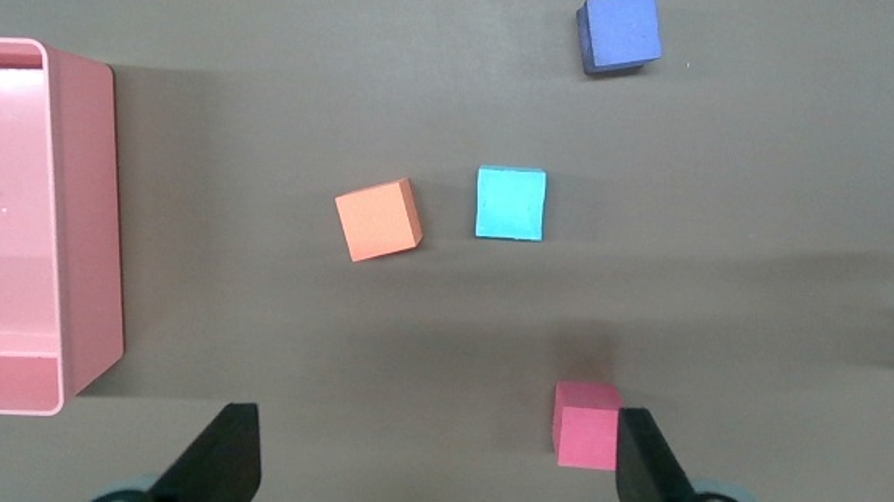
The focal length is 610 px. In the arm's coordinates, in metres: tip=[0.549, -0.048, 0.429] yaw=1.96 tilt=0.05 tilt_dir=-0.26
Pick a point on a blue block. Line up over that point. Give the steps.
Blue block: pixel (511, 193)
Where the gripper would land: (481, 206)
Gap right in the picture ≈ 0.026 m
Gap up in the picture ≈ 0.012 m
Picture right, in the arm's axes = (cos(yaw), sin(yaw)) = (cos(1.96), sin(1.96)) = (-0.379, 0.925)
Picture up, in the arm's axes = (-sin(yaw), cos(yaw)) = (-0.925, -0.379)
Move = gap right * picture right + gap up * picture up = 0.026 * (-0.379, 0.925) + 0.012 * (-0.925, -0.379) = (-0.021, 0.020) m
New position = tip + move = (0.549, -0.048) + (-0.021, 0.020) = (0.528, -0.028) m
Distance to move = sqrt((-0.021)^2 + 0.020^2) = 0.029 m
Lined up before moving (within 0.02 m)? 0.029 >= 0.02, so no
